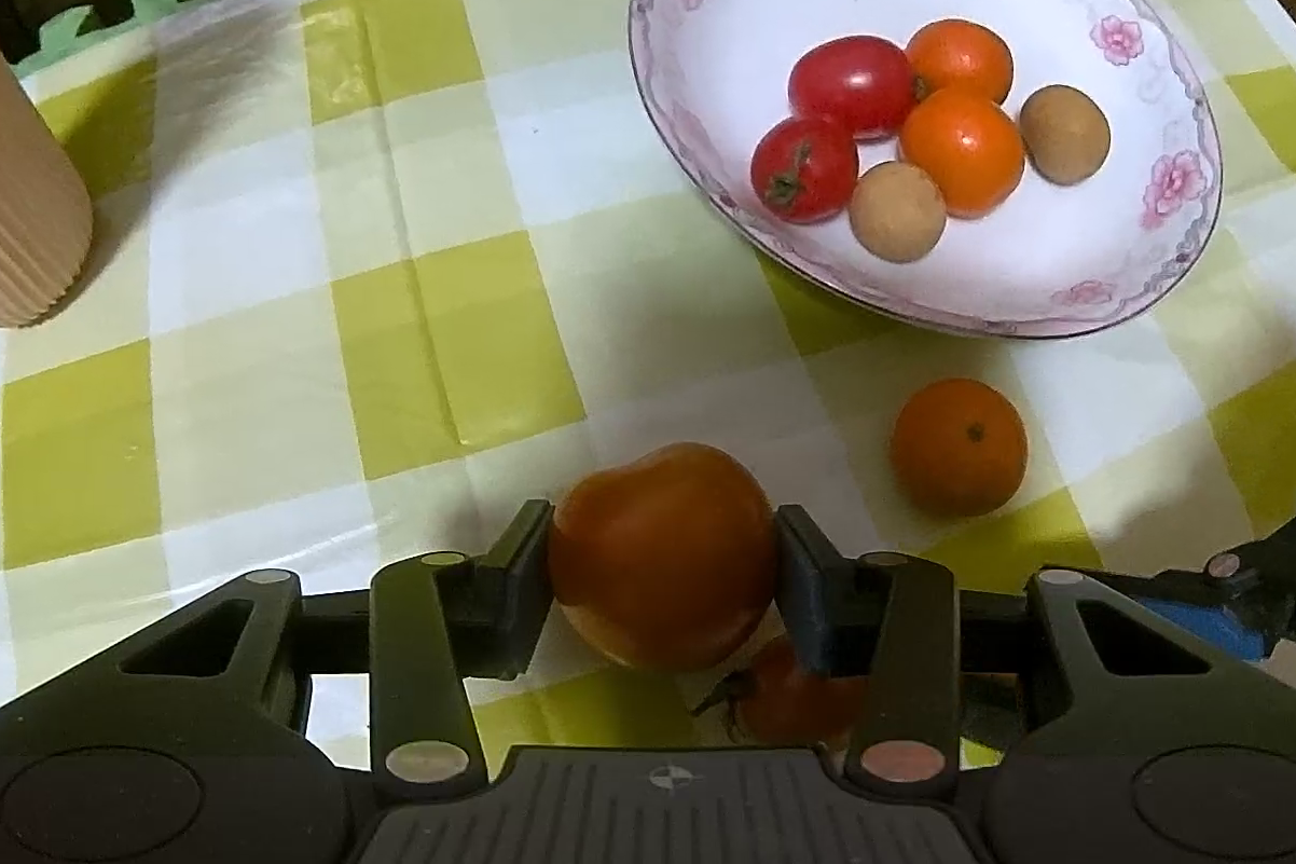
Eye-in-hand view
* **grip width for the large tomato @ (665, 570):** 4 cm
